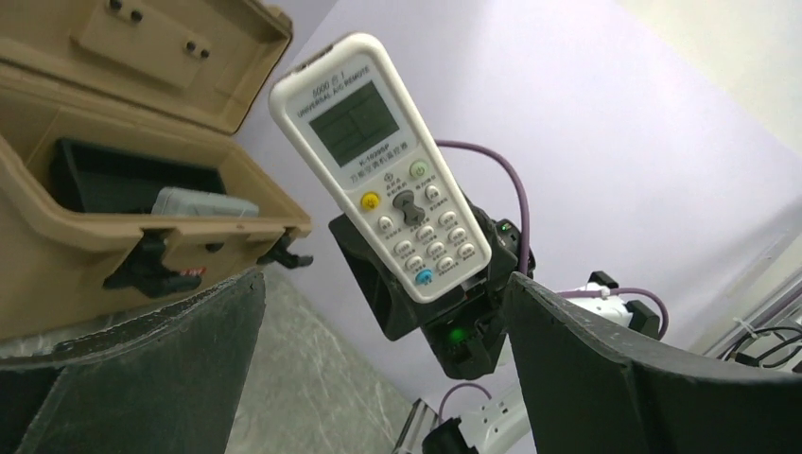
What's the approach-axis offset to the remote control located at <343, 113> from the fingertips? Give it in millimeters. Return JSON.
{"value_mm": 51}

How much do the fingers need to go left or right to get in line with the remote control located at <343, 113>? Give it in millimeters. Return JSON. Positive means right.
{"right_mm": -16}

